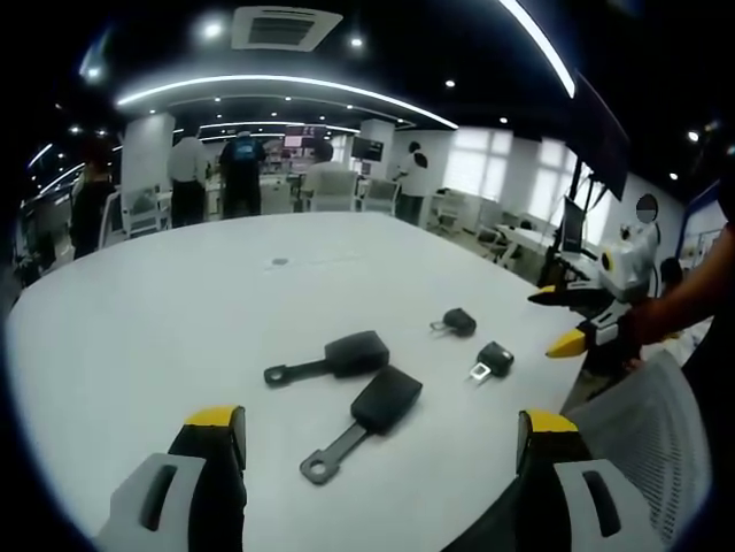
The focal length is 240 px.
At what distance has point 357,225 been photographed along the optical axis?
0.98m

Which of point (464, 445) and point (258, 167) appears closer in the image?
point (464, 445)

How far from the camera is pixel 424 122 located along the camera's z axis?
5.06m

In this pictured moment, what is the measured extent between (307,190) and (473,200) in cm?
297.6

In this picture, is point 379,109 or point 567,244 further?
point 379,109

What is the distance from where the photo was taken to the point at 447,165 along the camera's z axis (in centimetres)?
507.7

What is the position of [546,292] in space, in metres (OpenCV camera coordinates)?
(0.242, -0.004, 0.291)

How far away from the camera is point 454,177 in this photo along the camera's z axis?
498.6 centimetres

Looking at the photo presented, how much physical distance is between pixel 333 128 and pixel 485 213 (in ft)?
15.47

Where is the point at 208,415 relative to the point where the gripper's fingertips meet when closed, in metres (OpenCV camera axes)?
(-0.073, -0.009, -0.043)

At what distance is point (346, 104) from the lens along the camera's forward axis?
4.35m

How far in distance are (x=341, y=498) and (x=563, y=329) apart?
58.8cm

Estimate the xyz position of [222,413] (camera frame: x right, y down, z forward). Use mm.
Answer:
(-65, 49, 78)

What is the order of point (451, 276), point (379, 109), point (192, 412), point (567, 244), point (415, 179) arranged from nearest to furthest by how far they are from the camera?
point (192, 412), point (451, 276), point (567, 244), point (415, 179), point (379, 109)

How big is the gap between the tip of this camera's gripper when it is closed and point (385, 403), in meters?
0.13

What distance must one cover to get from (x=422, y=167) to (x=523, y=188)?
2.04m

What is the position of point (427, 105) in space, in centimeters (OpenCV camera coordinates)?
(114.6, -439.2, 428.0)

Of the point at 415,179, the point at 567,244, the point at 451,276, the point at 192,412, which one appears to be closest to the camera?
the point at 192,412

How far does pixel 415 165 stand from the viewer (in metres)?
4.05

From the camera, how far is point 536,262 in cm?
215.9

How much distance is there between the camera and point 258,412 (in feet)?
0.71

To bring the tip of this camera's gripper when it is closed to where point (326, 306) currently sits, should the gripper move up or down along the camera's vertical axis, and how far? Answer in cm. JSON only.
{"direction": "up", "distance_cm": 3.9}

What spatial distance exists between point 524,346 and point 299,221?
3.005 feet

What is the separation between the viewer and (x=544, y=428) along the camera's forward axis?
0.238 ft

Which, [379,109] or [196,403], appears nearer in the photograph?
[196,403]

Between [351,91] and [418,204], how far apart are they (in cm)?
285.5

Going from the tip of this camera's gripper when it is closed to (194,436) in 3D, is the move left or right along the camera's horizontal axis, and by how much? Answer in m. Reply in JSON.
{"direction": "left", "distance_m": 0.071}
